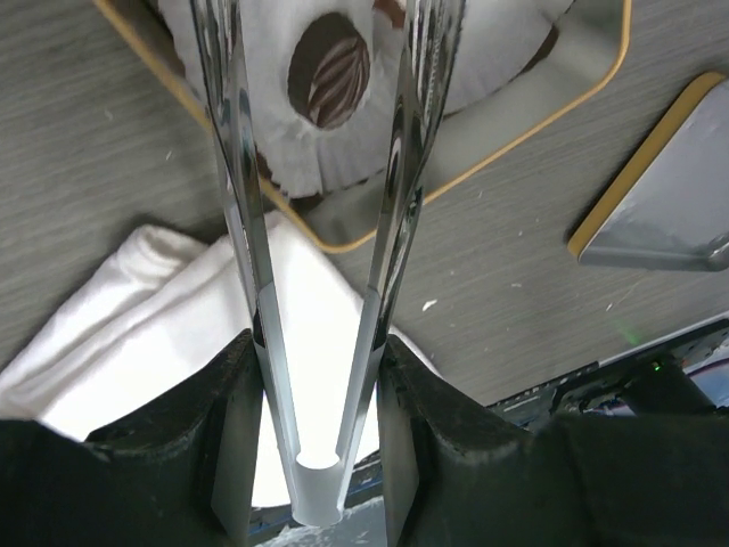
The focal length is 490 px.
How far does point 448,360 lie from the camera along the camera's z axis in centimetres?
37.6

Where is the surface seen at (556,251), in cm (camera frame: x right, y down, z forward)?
(12.1, -1.4, 32.2)

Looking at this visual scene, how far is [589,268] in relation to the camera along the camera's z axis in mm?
355

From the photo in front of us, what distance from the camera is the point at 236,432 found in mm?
95

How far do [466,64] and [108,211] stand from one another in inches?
5.64

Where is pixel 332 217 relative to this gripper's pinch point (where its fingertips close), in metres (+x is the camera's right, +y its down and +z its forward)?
(0.003, -0.039, 0.032)

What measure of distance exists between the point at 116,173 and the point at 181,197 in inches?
1.01

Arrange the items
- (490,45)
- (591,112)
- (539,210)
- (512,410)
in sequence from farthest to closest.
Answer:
(512,410) → (539,210) → (591,112) → (490,45)

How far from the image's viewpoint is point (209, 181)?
0.621 ft

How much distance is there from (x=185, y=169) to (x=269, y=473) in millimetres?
237

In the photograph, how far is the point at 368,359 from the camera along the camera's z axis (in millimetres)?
123

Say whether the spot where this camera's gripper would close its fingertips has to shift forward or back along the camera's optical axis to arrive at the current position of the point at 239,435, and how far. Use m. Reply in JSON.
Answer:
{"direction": "back", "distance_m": 0.049}

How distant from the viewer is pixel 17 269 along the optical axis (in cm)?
18.3

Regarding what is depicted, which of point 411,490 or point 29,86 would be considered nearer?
point 411,490

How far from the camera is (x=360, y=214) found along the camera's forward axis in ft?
0.591

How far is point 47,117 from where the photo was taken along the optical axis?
15.0 cm

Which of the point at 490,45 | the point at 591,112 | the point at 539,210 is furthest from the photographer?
the point at 539,210

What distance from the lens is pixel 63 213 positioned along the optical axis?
174mm

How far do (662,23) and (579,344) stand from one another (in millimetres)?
286

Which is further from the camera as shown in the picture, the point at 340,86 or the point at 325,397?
the point at 325,397

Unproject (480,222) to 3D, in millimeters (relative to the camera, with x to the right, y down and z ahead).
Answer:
(62, -27, 273)

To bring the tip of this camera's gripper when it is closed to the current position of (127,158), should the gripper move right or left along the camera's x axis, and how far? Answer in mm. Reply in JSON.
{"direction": "left", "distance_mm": 70}

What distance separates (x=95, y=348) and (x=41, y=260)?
0.151ft

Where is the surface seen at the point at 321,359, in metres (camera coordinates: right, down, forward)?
(-0.021, 0.042, 0.241)

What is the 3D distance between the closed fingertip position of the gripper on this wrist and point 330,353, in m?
0.098

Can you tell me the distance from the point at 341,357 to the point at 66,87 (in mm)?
167

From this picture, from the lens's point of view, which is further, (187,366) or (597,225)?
(597,225)
